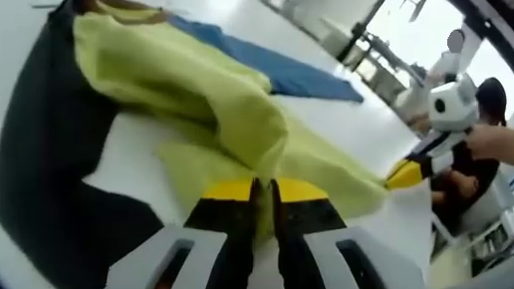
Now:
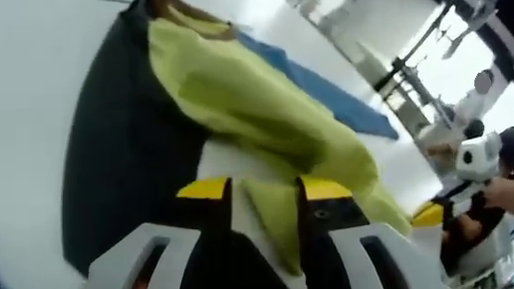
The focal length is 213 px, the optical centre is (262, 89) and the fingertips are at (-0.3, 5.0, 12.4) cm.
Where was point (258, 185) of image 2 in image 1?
[171, 151]
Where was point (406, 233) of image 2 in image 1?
[380, 201]
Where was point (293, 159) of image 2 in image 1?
[206, 124]
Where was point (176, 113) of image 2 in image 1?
[92, 92]
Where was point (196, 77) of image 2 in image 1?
[109, 58]
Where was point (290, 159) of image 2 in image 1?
[203, 125]
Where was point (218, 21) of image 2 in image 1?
[148, 8]
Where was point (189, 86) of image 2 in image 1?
[105, 68]
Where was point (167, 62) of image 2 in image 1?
[89, 50]
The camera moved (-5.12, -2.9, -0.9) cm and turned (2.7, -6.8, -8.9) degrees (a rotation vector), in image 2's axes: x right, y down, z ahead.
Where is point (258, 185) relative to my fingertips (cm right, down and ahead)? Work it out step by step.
In image 1: (171, 151)
Lens distortion: too large to triangulate
Depth by eye ≈ 14.0 cm
Right of the camera ≈ -0.3 cm
Down from the camera ≈ 6.9 cm
Offset = (right, down, depth) - fingertips = (-0.3, 6.9, 14.0) - (-0.3, 5.0, 12.4) = (0.0, 1.9, 1.6) cm
Is that point where the fingertips would close? no
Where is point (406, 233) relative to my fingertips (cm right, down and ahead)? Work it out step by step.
In image 1: (380, 201)
Lens distortion: too large to triangulate
Depth by eye ≈ 18.5 cm
Right of the camera ≈ 19.5 cm
Down from the camera ≈ 19.5 cm
Offset = (right, down, depth) - fingertips = (19.5, 19.5, 18.5) - (-0.3, 5.0, 12.4) = (19.8, 14.5, 6.1) cm
Is that point where the fingertips would close? no
